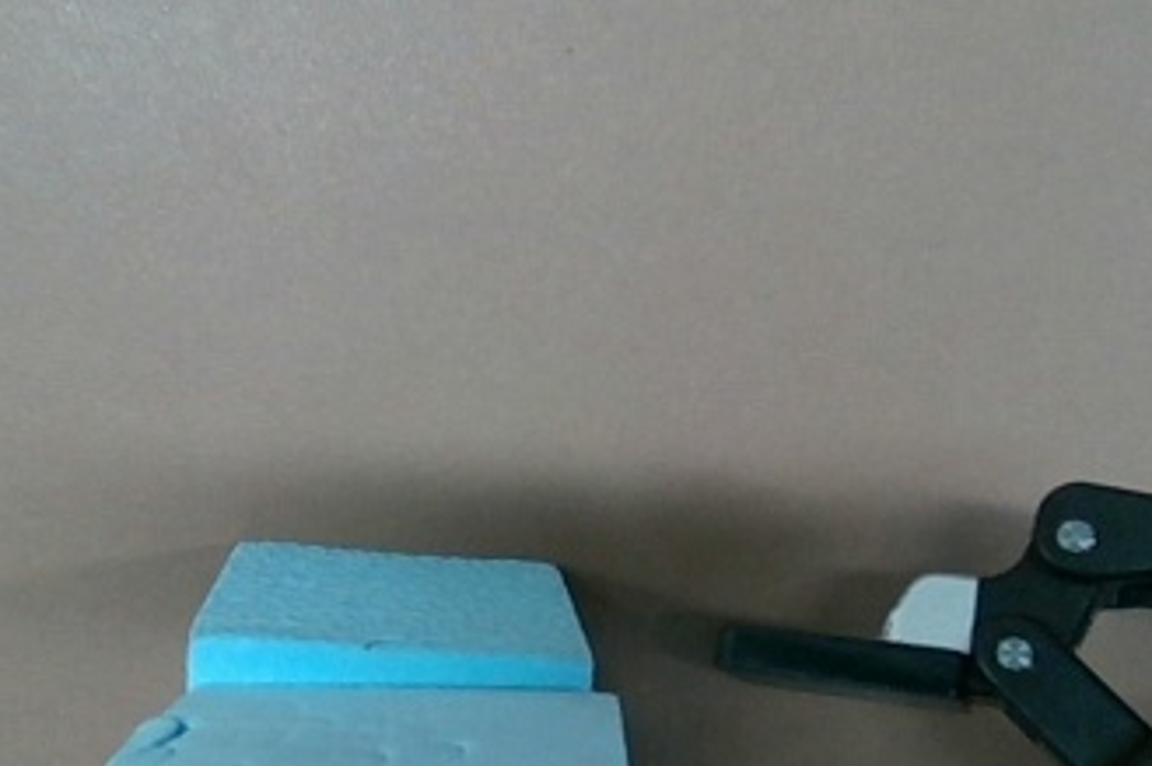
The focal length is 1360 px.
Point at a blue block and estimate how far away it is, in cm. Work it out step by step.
Pixel: (292, 613)
Endpoints: (201, 615), (576, 618)
Apparent size = √((576 − 201)² + (618 − 615)²) = 375 px
True size ≈ 5.5 cm
Distance = focal length × true size / apparent size = 1360 × 5.5 / 375 = 19.9 cm
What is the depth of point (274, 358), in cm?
24.4
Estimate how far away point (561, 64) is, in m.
0.237
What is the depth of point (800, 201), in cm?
24.4
